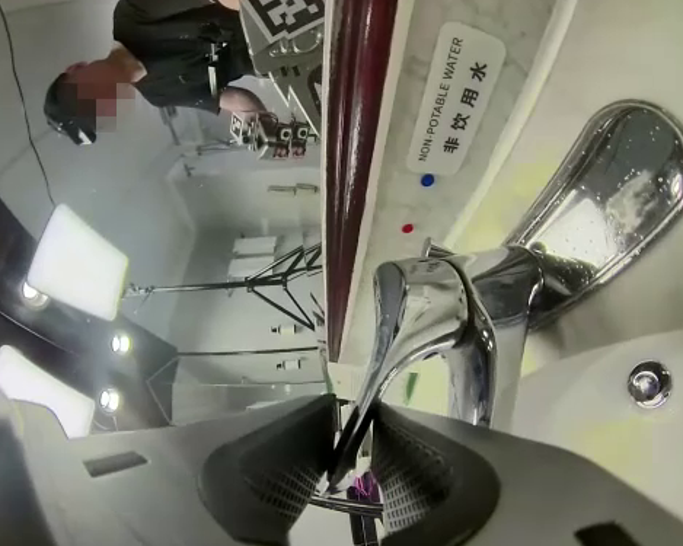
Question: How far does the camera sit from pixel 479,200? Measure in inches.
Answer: ~6.6 in

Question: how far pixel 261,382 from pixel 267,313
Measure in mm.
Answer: ~465 mm

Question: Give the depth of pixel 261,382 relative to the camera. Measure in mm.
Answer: ~1314 mm

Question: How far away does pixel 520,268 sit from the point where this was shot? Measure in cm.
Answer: ~11.7 cm

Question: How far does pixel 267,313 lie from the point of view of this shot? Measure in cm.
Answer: ~149.3 cm

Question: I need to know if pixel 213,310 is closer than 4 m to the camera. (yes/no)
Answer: Yes

